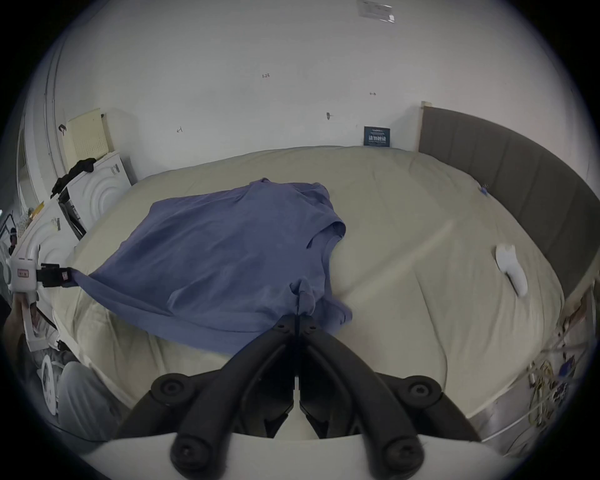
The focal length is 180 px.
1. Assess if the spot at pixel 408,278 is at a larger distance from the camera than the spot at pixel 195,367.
yes
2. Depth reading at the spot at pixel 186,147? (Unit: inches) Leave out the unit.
37.7
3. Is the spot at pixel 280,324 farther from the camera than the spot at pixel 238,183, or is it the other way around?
spot at pixel 238,183
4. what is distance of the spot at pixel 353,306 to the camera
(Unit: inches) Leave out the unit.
8.9
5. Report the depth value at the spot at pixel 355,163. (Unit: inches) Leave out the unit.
24.7
